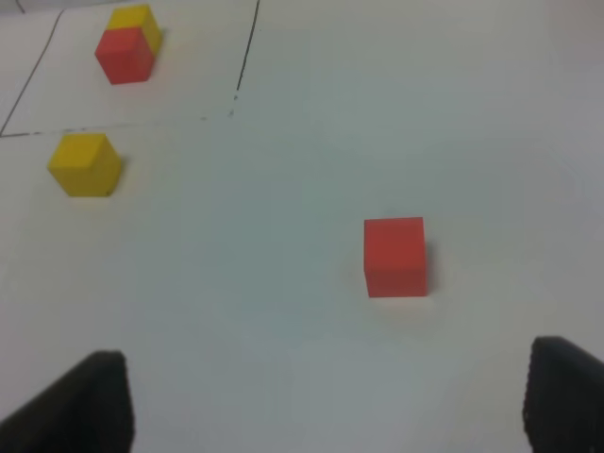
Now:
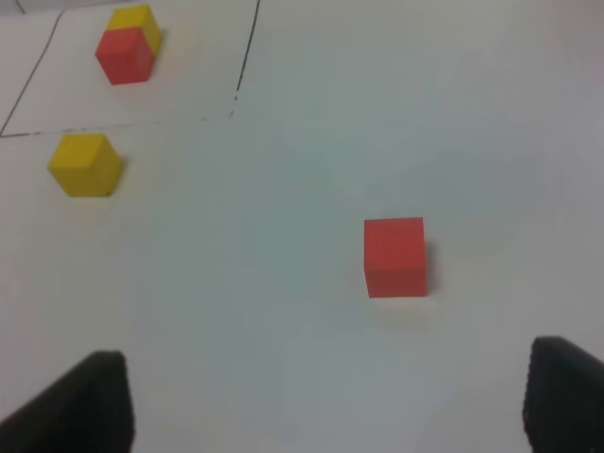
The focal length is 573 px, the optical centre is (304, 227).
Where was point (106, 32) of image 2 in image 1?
[105, 32]
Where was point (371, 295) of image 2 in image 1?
[370, 295]
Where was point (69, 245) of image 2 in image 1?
[69, 245]
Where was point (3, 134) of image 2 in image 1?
[3, 134]
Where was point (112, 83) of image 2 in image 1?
[112, 83]
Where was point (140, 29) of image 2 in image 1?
[139, 29]
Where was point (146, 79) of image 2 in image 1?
[146, 79]
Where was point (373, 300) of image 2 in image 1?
[372, 300]
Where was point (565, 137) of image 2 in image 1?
[566, 136]
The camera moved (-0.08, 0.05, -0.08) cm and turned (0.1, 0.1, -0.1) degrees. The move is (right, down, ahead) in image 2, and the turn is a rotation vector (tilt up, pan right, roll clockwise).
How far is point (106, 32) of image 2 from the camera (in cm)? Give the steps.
In image 1: (105, 32)
Lens distortion: small
With the camera's turn undone = (105, 32) rotated by (-0.1, -0.1, 0.1) degrees = (104, 33)
Parallax in x = 104 - 106 = -2 px, too small to triangulate
Depth ≈ 58.3 cm
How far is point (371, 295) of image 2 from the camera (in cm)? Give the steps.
In image 1: (370, 295)
Lens distortion: small
With the camera's turn undone = (370, 295) rotated by (-0.1, -0.1, 0.1) degrees = (369, 296)
Parallax in x = 369 - 371 = -2 px, too small to triangulate
Depth ≈ 39.5 cm
